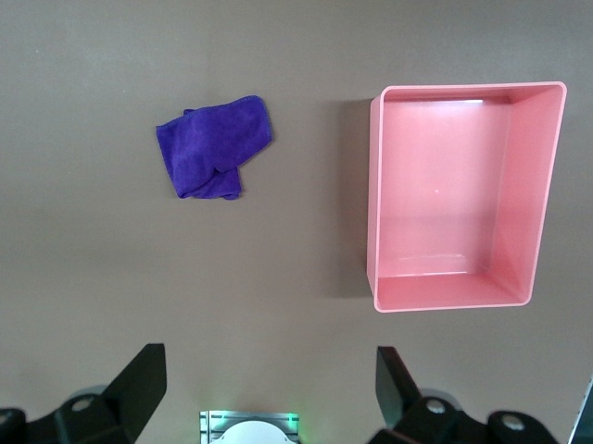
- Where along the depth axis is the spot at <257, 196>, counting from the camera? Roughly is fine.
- 58 centimeters
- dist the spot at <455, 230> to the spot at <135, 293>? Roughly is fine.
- 56 centimeters
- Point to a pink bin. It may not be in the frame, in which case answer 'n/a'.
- <372, 204>
